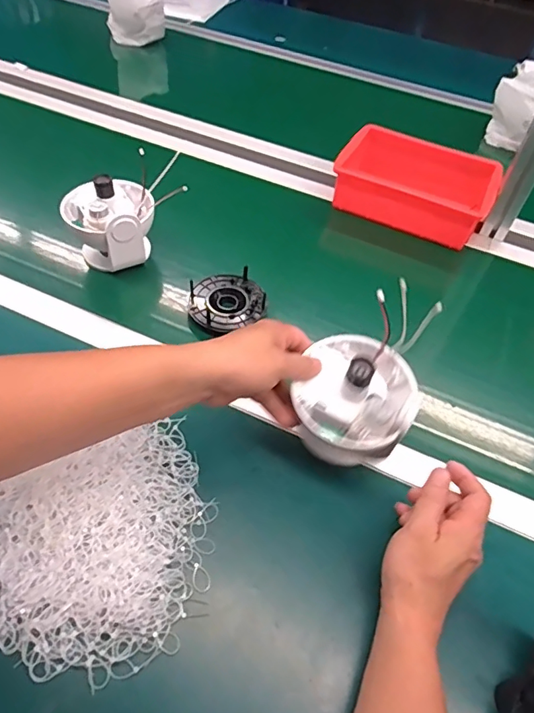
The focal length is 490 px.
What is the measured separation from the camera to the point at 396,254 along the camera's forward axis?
0.788m

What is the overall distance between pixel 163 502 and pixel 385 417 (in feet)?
0.718

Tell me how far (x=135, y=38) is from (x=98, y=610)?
1.200 m

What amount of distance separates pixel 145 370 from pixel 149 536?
15.6cm

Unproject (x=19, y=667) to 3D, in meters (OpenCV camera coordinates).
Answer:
(-0.193, 0.242, 0.379)

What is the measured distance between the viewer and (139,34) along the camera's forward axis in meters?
1.115

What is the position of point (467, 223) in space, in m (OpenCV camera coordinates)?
(0.292, -0.193, 0.707)

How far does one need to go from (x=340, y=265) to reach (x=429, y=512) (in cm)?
51.3

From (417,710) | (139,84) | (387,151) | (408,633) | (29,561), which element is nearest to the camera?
(417,710)

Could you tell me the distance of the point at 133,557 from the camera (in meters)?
0.418

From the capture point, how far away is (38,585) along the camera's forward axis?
397 millimetres

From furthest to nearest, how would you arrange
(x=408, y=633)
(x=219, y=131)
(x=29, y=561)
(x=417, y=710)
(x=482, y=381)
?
(x=219, y=131)
(x=482, y=381)
(x=29, y=561)
(x=408, y=633)
(x=417, y=710)

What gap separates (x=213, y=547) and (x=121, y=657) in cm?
11.0

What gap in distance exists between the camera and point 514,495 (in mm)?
509

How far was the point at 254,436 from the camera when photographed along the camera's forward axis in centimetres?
53.6

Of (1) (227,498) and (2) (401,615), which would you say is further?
(1) (227,498)

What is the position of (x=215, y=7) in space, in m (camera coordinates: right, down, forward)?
(-0.142, -0.954, 1.332)

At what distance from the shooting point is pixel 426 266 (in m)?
0.771

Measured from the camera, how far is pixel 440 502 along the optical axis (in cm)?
40.5

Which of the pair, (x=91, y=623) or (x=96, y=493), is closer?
(x=91, y=623)

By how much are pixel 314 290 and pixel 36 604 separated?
2.022ft

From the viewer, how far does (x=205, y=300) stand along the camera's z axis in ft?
2.061

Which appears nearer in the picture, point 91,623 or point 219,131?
point 91,623
